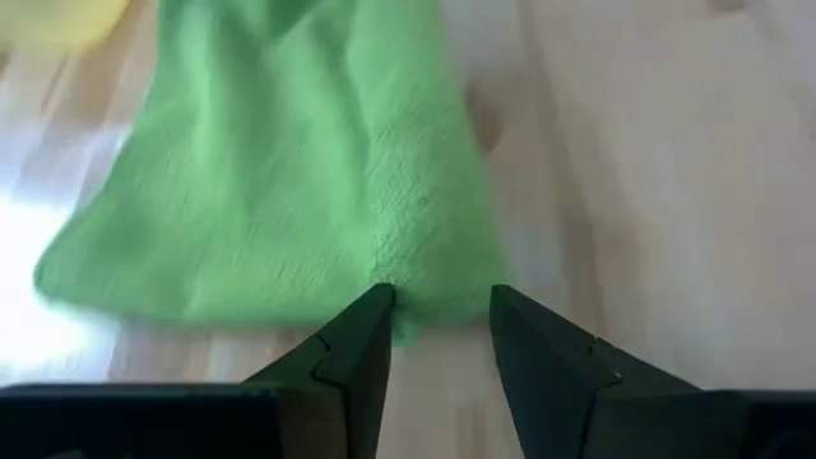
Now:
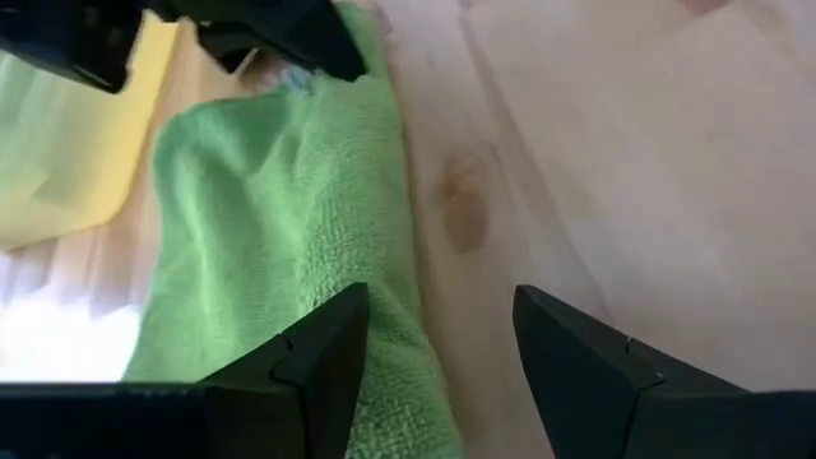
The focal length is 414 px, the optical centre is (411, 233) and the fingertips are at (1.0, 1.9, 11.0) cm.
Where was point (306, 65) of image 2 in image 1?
out of view
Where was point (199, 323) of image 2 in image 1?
[188, 170]
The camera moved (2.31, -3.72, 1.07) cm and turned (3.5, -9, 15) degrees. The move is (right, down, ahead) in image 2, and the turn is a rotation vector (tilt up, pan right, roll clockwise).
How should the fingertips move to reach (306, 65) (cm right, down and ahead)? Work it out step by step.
In image 1: out of view, so can't triangulate
Depth by eye ≈ 19.6 cm
Right of the camera = (x - centre x) · depth / focal length = (306 - 411) · 19.6 / 414 = -5.0 cm
Down from the camera = (y - centre y) · depth / focal length = (65 - 233) · 19.6 / 414 = -8.0 cm
Offset = (right, down, depth) - fingertips = (-5.0, -8.0, 19.6) - (1.0, 1.9, 11.0) = (-6.0, -9.9, 8.6) cm
Between the fingers? no
